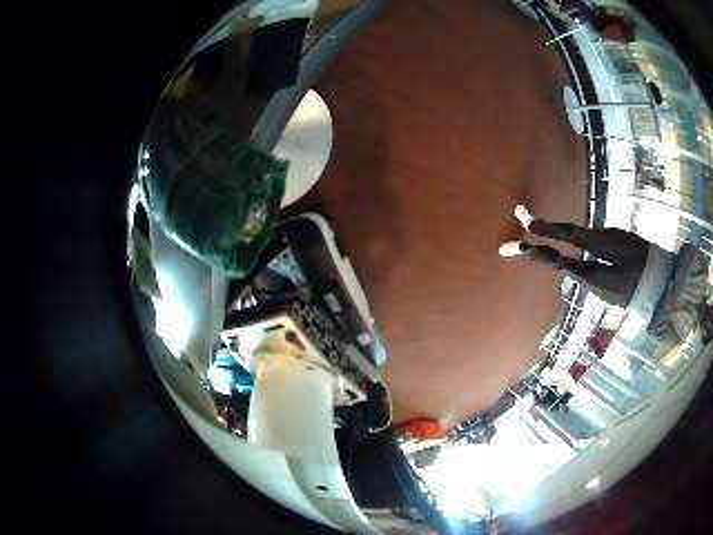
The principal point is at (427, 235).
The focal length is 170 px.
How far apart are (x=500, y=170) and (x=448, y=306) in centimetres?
65.2

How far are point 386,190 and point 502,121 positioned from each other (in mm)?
594

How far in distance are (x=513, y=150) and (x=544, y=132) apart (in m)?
0.353

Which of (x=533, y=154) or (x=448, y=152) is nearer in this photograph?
(x=448, y=152)

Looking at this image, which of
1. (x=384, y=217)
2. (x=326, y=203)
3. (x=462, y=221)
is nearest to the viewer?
(x=326, y=203)

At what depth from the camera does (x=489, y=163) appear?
63.3 cm

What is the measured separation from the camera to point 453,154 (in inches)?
22.03

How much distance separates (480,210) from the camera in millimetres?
670

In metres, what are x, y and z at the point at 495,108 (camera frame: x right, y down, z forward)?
(0.292, -0.551, 0.579)

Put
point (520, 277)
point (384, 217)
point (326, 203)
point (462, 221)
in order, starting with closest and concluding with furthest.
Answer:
point (326, 203)
point (384, 217)
point (462, 221)
point (520, 277)

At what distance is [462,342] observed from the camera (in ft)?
2.830

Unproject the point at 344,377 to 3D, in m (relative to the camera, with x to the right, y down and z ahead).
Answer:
(-0.112, 0.189, 0.163)

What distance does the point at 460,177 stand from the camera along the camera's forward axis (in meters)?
0.594

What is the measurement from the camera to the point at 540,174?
78.5 centimetres

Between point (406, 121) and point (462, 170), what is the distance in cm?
26.2

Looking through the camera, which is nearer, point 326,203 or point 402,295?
point 326,203

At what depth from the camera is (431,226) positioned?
1.959 feet

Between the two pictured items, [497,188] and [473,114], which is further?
[497,188]

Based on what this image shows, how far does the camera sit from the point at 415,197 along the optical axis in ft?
1.791

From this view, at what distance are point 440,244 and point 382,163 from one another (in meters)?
0.349

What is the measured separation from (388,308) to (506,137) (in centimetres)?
88.7

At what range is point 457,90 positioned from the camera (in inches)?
19.47

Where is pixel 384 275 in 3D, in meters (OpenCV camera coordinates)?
(-0.155, 0.140, 0.570)
